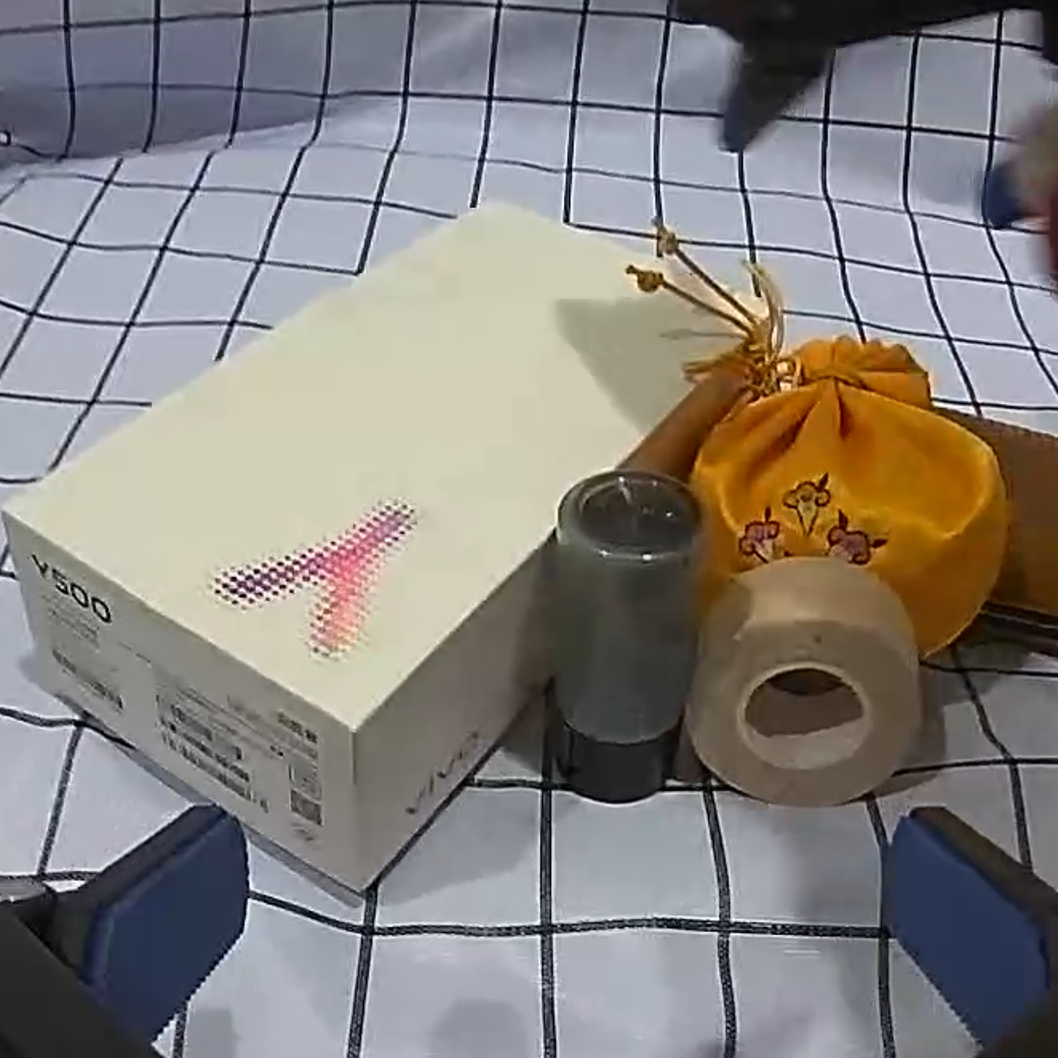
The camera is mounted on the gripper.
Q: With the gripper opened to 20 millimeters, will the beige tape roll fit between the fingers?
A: No.
